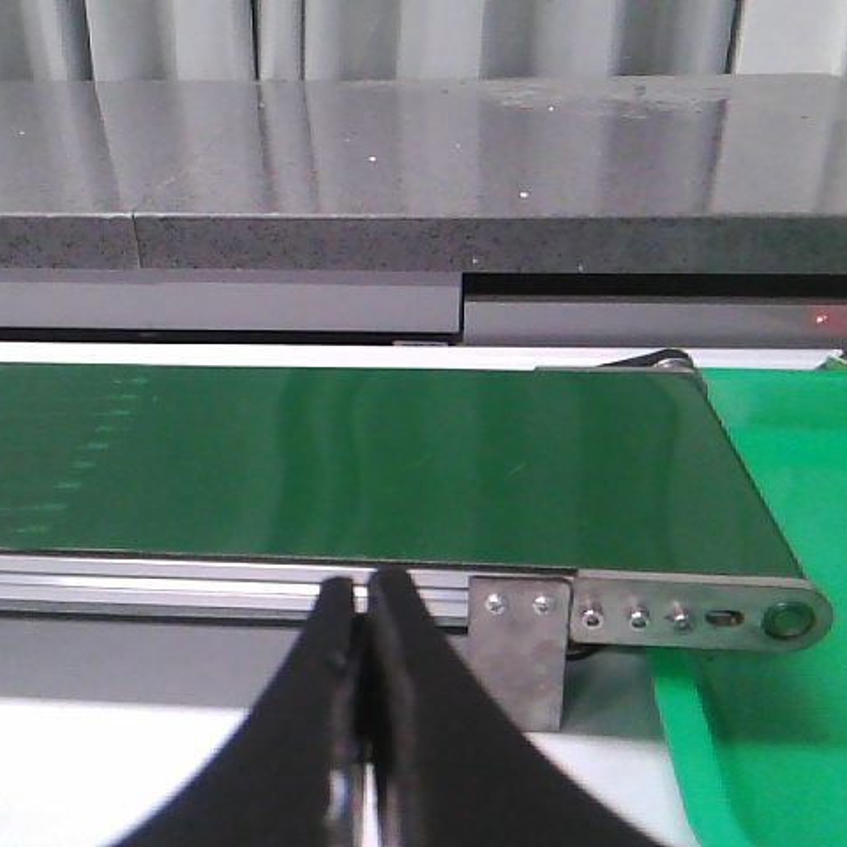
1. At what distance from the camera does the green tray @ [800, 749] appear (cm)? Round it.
29 cm
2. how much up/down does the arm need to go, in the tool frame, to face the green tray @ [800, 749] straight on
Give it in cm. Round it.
14 cm down
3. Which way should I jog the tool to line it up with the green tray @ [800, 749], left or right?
Right
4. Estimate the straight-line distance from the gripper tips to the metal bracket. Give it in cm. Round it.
18 cm
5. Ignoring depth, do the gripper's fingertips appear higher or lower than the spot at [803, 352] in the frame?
Lower
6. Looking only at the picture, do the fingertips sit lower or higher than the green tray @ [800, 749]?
Higher
